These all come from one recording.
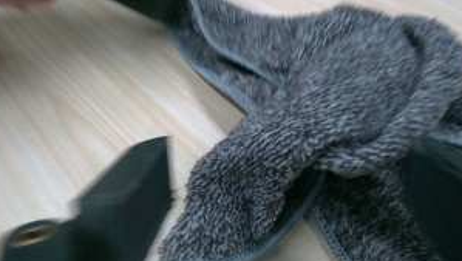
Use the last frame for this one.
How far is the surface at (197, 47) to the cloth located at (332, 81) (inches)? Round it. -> 4in
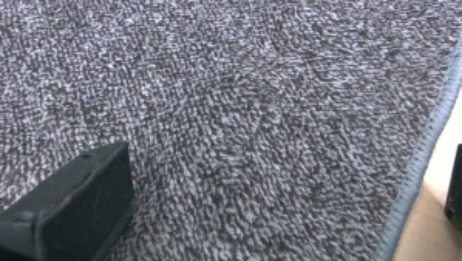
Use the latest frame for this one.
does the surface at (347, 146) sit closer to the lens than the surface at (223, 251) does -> no
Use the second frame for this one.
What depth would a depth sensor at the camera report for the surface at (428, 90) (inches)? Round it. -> 5in
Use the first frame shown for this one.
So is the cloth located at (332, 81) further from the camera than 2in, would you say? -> yes
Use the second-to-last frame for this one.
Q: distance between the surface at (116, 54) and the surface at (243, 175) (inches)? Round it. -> 6in
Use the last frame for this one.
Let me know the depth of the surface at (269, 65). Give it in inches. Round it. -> 5in
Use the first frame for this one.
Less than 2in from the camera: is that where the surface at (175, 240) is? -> no
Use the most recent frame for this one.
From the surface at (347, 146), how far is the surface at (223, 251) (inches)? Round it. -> 2in
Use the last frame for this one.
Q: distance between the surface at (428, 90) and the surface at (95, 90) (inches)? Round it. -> 5in
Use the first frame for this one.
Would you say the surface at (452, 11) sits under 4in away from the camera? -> no
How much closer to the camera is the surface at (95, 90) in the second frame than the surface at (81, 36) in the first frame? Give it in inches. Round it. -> 5in
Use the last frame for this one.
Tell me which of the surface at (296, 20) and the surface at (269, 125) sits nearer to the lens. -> the surface at (269, 125)
